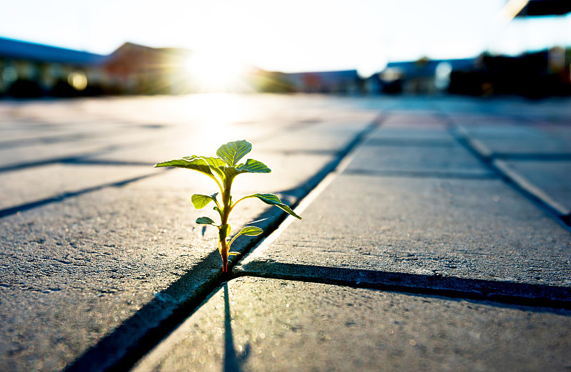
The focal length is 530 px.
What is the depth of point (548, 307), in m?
0.172
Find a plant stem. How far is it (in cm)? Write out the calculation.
Pixel: (225, 221)
Edges: (223, 271), (228, 177)
Apparent span = √((228 - 223)² + (271 - 177)²) = 94 px
True span ≈ 3.4 cm
Depth = focal length × true span / apparent span = 530 × 3.4 / 94 = 19.2 cm
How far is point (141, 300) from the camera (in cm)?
17.4
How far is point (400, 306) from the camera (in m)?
0.172
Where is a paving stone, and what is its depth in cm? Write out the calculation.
Pixel: (417, 158)
Edges: (357, 155), (494, 174)
Apparent span = √((494 - 357)² + (174 - 155)²) = 138 px
True span ≈ 11.2 cm
Depth = focal length × true span / apparent span = 530 × 11.2 / 138 = 43.0 cm
